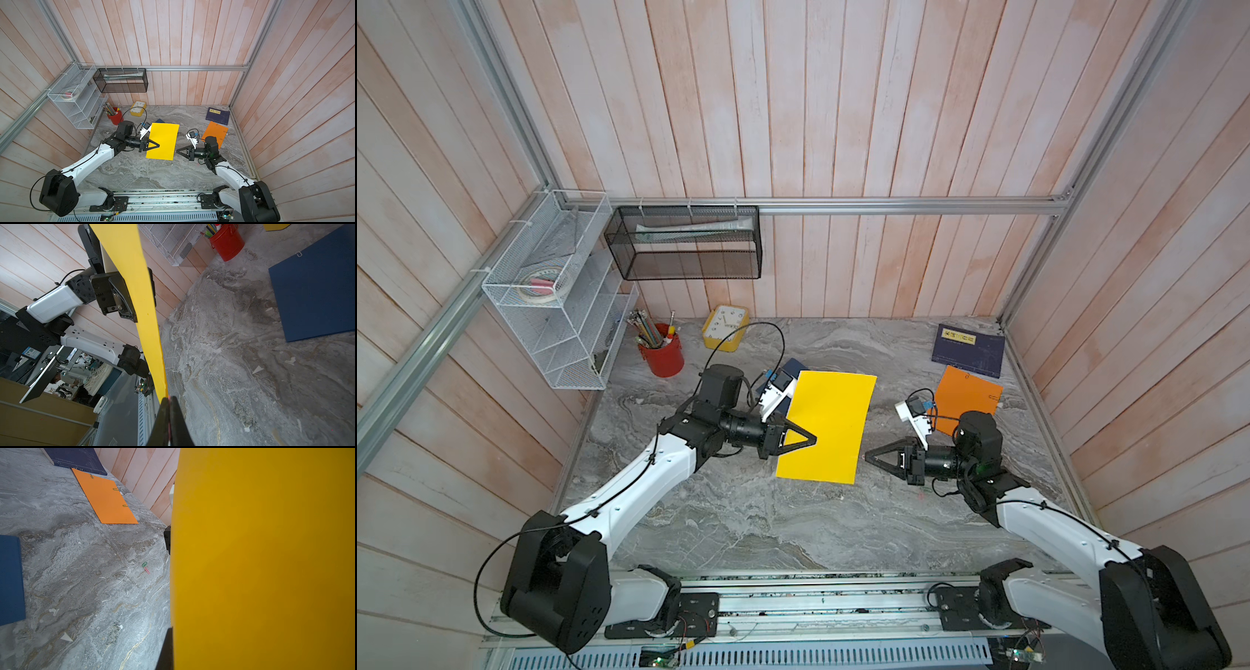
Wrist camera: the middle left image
**Question:** Tell me if the silvery paperclip at x=298, y=253 is further right than the fingers.
a: Yes b: No
**Answer:** a

**Question:** distance from camera to the silvery paperclip at x=298, y=253?
a: 480 mm b: 290 mm
**Answer:** b

**Question:** How far do I need to slide sideways to line up with the thin reddish clip at x=169, y=424?
**Answer:** 1 mm to the left.

**Question:** whats the distance gripper tips -> the blue document at x=315, y=291
a: 608 mm b: 184 mm c: 335 mm
**Answer:** c

**Question:** I'm the arm. In my wrist camera, how far is the silvery paperclip at x=298, y=253 above or below where I'm pointing?
a: 114 mm up b: 114 mm down
**Answer:** a

